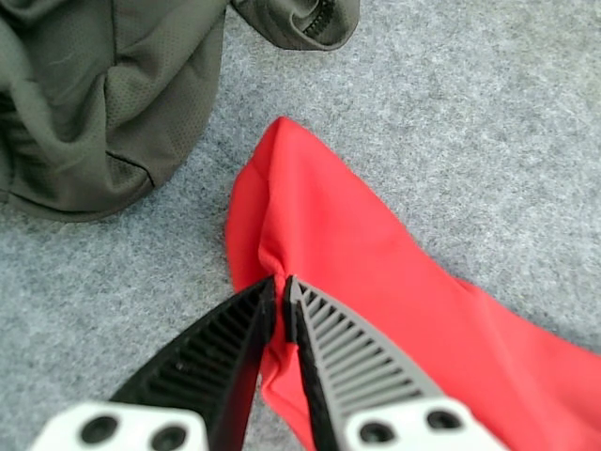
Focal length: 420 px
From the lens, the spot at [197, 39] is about 15.4 centimetres away.
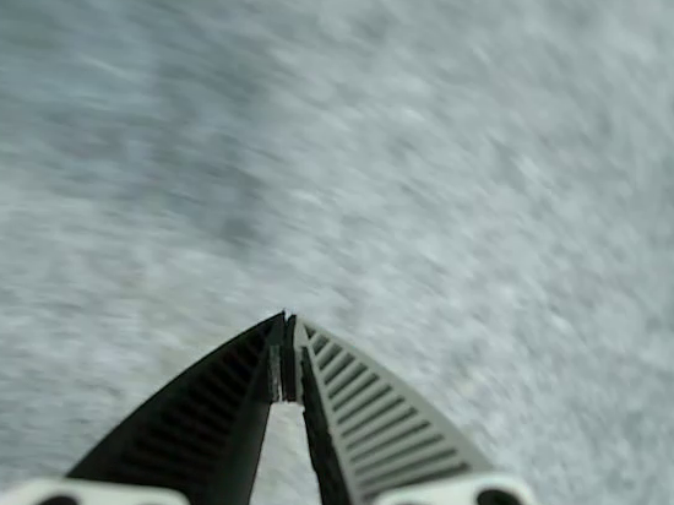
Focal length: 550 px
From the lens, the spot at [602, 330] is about 14.8 centimetres away.
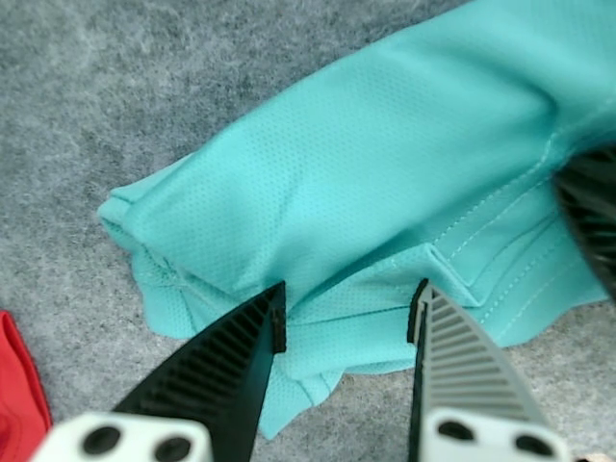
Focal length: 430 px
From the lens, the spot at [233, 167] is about 12.1 centimetres away.
